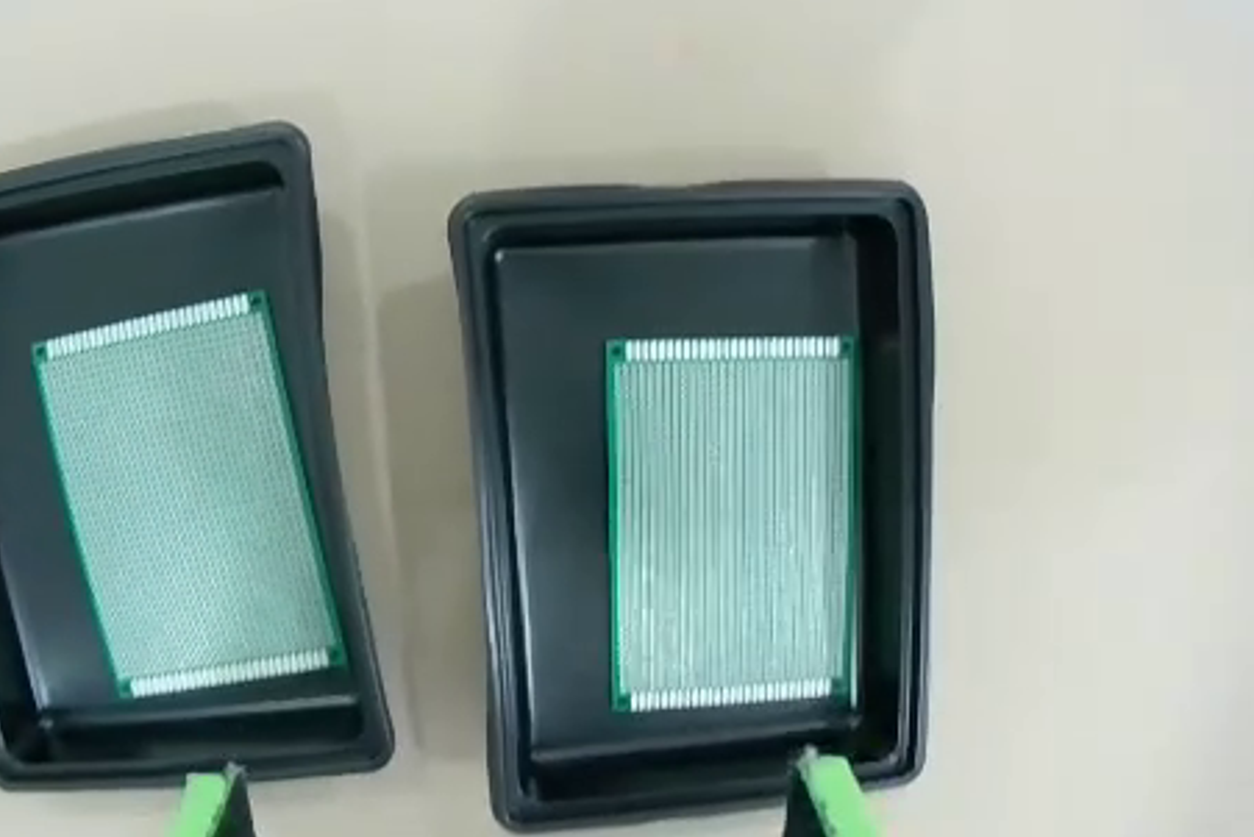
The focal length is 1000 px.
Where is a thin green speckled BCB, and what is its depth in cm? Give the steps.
Location: (179, 496)
Opposite edges: (144, 319), (228, 682)
Size in the image = sqrt((228 - 144)^2 + (682 - 319)^2) = 373 px
Actual size: about 11.8 cm
Distance = focal length * actual size / size in the image = 1000 * 11.8 / 373 = 31.6 cm
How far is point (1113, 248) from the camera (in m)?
0.31
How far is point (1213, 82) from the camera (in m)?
0.30
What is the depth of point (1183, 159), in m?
0.30
